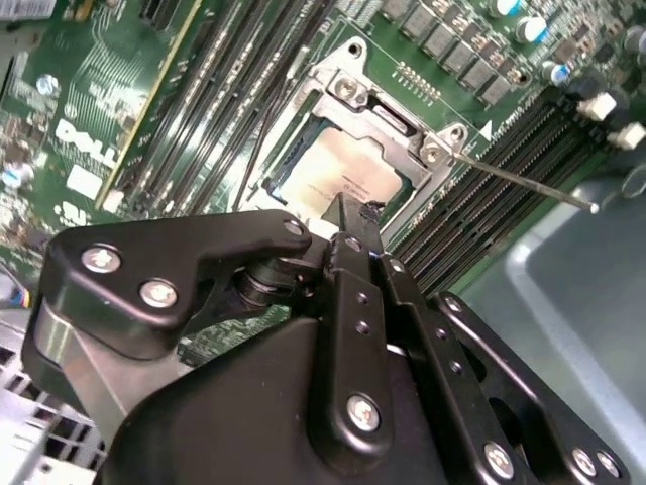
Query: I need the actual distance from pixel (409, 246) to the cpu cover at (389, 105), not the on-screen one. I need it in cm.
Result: Around 6.9 cm.
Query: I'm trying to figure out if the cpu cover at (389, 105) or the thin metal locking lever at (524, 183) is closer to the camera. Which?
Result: The thin metal locking lever.
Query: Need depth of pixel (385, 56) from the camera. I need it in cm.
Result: Around 15.6 cm.
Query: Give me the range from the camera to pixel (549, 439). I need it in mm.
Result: Around 83 mm.
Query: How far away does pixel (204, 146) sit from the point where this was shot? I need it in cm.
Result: Around 17.1 cm.
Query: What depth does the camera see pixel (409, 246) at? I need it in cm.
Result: Around 19.7 cm.
